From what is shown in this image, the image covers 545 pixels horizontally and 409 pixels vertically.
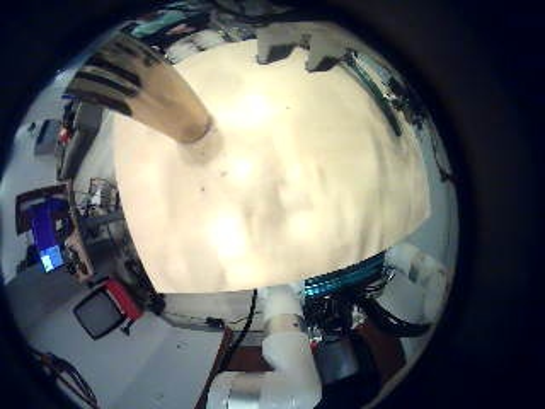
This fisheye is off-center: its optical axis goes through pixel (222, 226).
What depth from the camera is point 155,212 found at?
0.328m

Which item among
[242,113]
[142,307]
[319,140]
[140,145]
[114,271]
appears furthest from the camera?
[114,271]

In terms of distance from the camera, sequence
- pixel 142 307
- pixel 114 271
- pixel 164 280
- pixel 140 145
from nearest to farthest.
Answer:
pixel 140 145
pixel 164 280
pixel 142 307
pixel 114 271

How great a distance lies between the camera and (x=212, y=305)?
4.232 ft

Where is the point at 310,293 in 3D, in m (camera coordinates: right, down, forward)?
(0.264, 0.207, 0.317)

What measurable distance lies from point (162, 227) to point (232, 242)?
0.199 meters

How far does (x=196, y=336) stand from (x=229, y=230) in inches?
68.61

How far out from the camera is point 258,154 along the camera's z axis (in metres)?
0.236

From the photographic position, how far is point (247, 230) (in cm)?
27.8

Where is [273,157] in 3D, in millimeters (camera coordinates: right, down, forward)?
(98, -141, 230)

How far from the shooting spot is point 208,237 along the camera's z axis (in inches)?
12.02

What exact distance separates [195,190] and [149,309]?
2.197 meters

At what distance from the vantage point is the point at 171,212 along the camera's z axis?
1.035 ft

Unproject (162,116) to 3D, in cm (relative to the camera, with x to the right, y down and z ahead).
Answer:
(-9.4, -16.7, 14.1)

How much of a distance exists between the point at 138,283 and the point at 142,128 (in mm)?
1794

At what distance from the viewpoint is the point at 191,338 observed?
125.2 cm

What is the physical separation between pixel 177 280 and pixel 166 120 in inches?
15.81

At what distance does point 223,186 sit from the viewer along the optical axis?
269mm

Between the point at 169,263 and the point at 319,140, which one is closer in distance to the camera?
the point at 319,140

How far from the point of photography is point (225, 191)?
0.270m

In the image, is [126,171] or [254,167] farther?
[126,171]

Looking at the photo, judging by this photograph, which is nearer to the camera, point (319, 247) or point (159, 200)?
point (319, 247)

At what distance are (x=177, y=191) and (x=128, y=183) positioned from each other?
20.3cm
